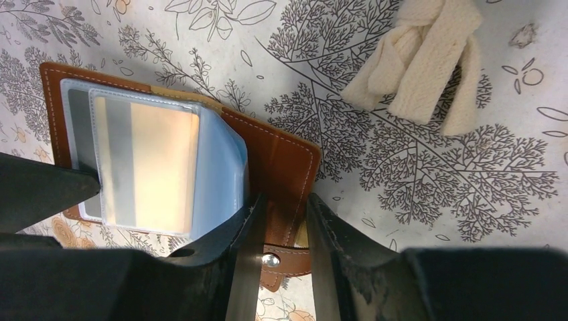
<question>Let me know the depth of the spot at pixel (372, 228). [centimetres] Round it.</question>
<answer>roughly 14 cm</answer>
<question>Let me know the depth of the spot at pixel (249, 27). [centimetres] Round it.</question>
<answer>roughly 13 cm</answer>
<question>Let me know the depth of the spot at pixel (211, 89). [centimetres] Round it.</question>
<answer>roughly 15 cm</answer>
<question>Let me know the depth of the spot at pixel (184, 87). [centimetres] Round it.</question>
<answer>roughly 16 cm</answer>
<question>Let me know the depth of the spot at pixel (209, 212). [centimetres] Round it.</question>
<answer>roughly 16 cm</answer>
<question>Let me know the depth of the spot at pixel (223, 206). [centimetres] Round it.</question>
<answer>roughly 15 cm</answer>
